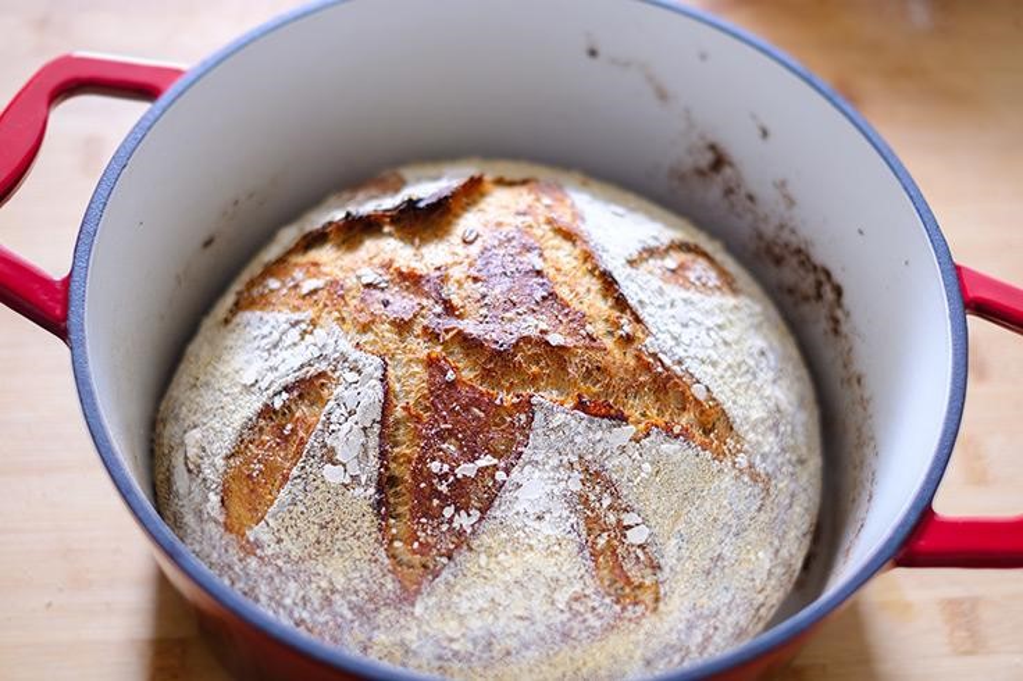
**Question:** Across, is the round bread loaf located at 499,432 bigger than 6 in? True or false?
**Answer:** true

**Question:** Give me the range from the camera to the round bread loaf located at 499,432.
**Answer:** approx. 21.1 in

